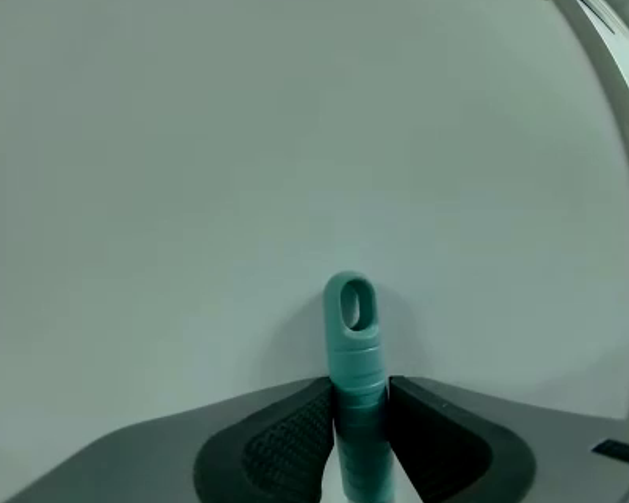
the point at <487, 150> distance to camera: 12.0 centimeters
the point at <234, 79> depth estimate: 11.5 centimeters
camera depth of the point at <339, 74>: 11.8 centimeters
